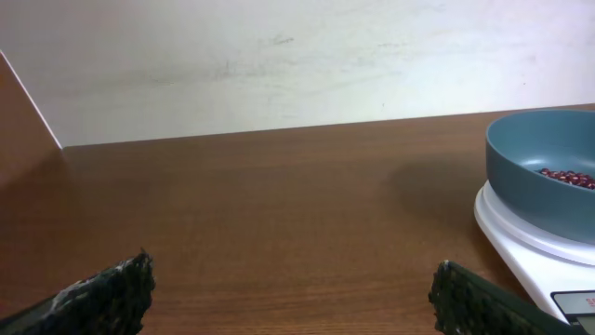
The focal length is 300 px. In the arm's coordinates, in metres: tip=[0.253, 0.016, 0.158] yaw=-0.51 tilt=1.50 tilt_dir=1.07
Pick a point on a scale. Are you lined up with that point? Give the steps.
Scale: pixel (550, 261)
Going straight down, the gripper lands: below the image
Offset right in the image ~ 0.203 m
Offset up in the image ~ 0.118 m
Image right, in the arm's axes = (cos(yaw), sin(yaw)) = (cos(-0.51), sin(-0.51)) = (0.873, -0.488)
Image up, in the arm's axes = (-sin(yaw), cos(yaw)) = (0.488, 0.873)
Move = offset right * image right + offset up * image up = 0.203 * (0.873, -0.488) + 0.118 * (0.488, 0.873) = (0.235, 0.004) m
New position = tip + move = (0.253, 0.016) + (0.235, 0.004) = (0.488, 0.020) m
Distance to move = sqrt(0.235**2 + 0.004**2) = 0.235 m
Lined up (within 0.02 m)? 0.235 >= 0.02, so no
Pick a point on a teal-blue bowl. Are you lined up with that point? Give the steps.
Teal-blue bowl: pixel (537, 140)
Going straight down, the gripper lands: below the image
Offset right in the image ~ 0.262 m
Offset up in the image ~ 0.244 m
Image right, in the arm's axes = (cos(yaw), sin(yaw)) = (cos(-0.51), sin(-0.51)) = (0.873, -0.488)
Image up, in the arm's axes = (-sin(yaw), cos(yaw)) = (0.488, 0.873)
Move = offset right * image right + offset up * image up = 0.262 * (0.873, -0.488) + 0.244 * (0.488, 0.873) = (0.348, 0.085) m
New position = tip + move = (0.253, 0.016) + (0.348, 0.085) = (0.601, 0.101) m
Distance to move = sqrt(0.348**2 + 0.085**2) = 0.358 m
Lined up (within 0.02 m)? 0.358 >= 0.02, so no
